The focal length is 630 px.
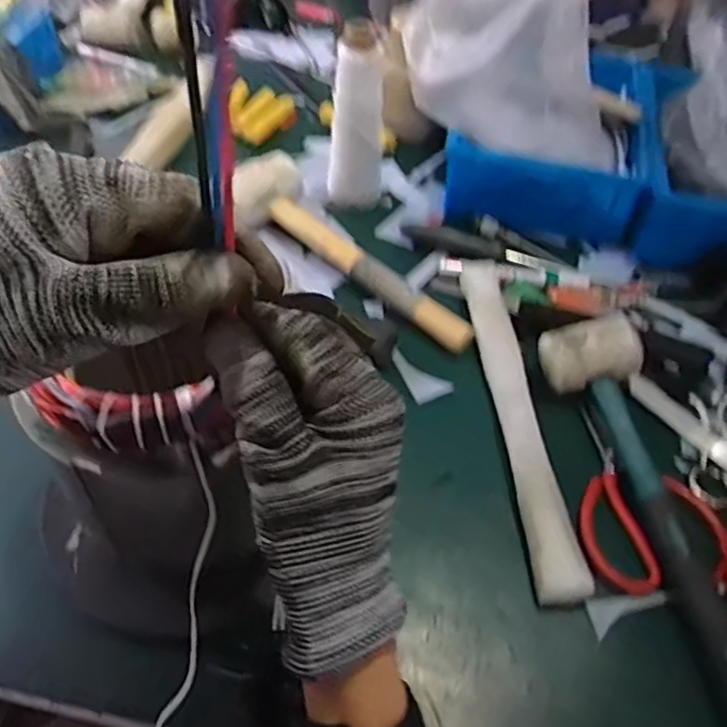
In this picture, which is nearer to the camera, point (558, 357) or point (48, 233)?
point (48, 233)

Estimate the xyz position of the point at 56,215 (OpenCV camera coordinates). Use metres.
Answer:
(-0.087, -0.042, 0.178)

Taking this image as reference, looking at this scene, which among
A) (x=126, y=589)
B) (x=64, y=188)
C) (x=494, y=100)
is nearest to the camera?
(x=64, y=188)

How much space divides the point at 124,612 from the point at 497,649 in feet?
0.740

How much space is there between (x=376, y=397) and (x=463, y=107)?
0.506m

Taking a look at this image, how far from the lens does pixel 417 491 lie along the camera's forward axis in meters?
0.470

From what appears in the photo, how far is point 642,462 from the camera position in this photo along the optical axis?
0.440 metres

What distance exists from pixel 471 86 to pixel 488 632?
0.508 meters

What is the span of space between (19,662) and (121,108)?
24.81 inches

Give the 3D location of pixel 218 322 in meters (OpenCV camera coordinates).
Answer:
(-0.052, -0.015, 0.226)

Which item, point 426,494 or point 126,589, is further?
point 426,494

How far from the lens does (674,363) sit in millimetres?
520

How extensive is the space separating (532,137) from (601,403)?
0.992 ft

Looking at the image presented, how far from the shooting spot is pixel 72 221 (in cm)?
18.0

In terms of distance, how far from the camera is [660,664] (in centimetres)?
46.8

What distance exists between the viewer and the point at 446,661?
37.5cm

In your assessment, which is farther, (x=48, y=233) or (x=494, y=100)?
(x=494, y=100)

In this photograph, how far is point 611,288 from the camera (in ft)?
1.947

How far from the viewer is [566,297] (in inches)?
22.50

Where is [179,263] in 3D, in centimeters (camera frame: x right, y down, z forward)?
(-5.7, -3.1, 19.4)

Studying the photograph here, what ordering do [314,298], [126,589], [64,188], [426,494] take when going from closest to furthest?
[64,188]
[314,298]
[126,589]
[426,494]

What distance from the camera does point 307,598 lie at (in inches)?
8.77

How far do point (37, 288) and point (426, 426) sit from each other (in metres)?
0.347
